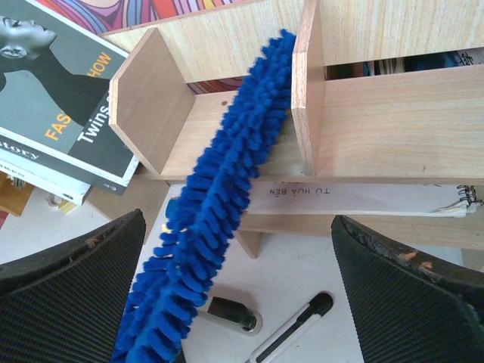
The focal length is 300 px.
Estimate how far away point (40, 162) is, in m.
0.32
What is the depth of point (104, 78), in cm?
36.0
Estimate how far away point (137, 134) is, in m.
0.33
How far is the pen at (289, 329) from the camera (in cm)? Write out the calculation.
True span: about 2.7 cm
Opposite edges: (284, 324), (297, 338)
Span in pixels = sqrt((297 - 284)^2 + (338 - 324)^2) = 19 px
Depth = focal length * true span / span in pixels = 300 * 2.7 / 19 = 42.6 cm
